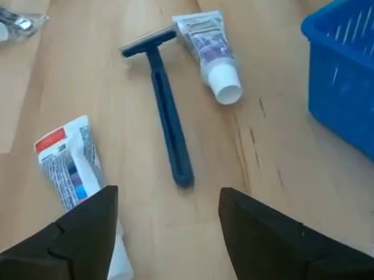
Which side of the fingers is the red-and-blue tube near <74, 171> on, and how far over?
=> That's 5 centimeters to the left.
With depth held fixed, what translation aligns the gripper with the white tube near <209, 47>?
=> Needs 3 centimeters to the right and 5 centimeters up to point at the white tube near <209, 47>.
The white tube near <209, 47> — how far ahead of the fingertips along the approach axis?
=> I'd say 10 centimeters.
Robot, how far forward along the gripper's pointing direction is the red-and-blue tube near <74, 171> from your fingertips?
=> Approximately 4 centimeters.
